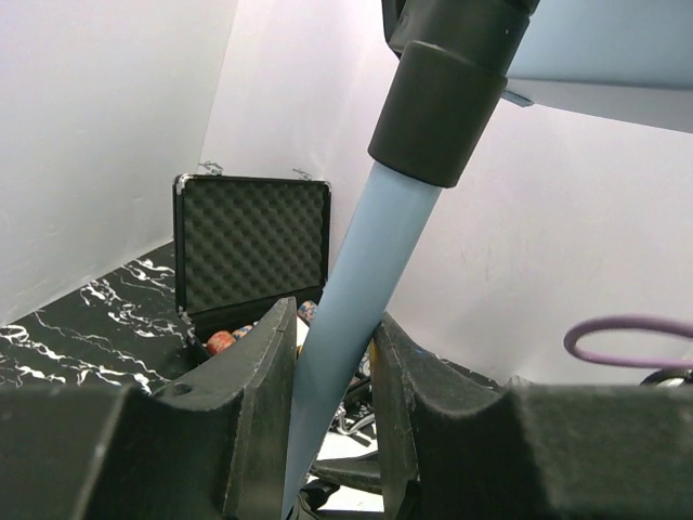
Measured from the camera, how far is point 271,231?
0.704 metres

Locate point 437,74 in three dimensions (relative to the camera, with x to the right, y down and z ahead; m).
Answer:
(0.023, -0.043, 0.096)

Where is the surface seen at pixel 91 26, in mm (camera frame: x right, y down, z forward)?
(-292, -280, 495)

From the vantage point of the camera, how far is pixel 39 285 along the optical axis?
569 mm

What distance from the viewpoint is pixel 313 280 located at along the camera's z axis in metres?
0.800

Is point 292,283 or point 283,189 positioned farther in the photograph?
point 292,283

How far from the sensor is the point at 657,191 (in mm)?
639

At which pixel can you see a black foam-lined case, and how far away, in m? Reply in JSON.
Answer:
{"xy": [255, 244], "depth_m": 0.682}

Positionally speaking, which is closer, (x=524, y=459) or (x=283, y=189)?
(x=524, y=459)

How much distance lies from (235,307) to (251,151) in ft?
1.029

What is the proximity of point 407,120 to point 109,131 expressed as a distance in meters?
0.612

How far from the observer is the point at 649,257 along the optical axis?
0.675 metres

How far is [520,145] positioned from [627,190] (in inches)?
6.93

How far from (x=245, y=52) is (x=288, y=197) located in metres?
0.276

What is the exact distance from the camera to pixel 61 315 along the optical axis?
1.896 feet

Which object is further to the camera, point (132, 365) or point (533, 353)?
point (533, 353)

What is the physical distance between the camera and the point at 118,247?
2.328 feet

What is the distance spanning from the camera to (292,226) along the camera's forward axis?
0.739 meters

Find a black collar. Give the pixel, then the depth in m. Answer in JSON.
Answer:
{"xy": [444, 108], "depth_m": 0.098}
